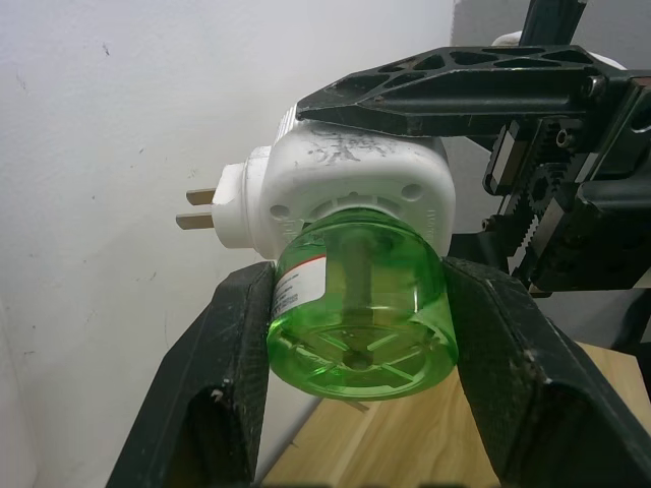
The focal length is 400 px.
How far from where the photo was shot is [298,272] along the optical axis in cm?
8.5

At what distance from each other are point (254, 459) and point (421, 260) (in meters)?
0.051

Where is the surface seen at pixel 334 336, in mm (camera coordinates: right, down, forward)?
(2, 19, 78)

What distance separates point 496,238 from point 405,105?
6.6cm

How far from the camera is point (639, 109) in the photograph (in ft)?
0.285

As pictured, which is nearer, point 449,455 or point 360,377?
point 360,377

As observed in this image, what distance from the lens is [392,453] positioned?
0.346m

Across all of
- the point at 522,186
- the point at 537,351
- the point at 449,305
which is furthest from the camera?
the point at 522,186

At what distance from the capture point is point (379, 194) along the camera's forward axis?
0.096 metres

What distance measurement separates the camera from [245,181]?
10.8cm

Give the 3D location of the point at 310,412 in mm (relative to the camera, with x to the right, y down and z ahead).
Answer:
(-11, 172, 400)

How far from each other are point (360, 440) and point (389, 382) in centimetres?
31.2

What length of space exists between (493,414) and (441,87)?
7.0 centimetres

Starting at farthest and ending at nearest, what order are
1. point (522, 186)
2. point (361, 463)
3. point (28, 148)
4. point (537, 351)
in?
point (361, 463) > point (28, 148) > point (522, 186) > point (537, 351)

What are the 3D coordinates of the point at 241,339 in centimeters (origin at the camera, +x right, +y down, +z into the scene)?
(-1.3, 1.7, 6.7)

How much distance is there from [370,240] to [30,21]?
0.680 feet

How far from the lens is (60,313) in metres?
0.226

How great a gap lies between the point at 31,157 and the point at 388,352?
20.8 centimetres

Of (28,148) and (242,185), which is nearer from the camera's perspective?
(242,185)

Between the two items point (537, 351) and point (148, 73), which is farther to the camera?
point (148, 73)

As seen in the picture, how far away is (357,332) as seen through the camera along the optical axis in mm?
77

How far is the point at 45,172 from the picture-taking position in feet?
0.681

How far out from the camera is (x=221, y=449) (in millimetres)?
64
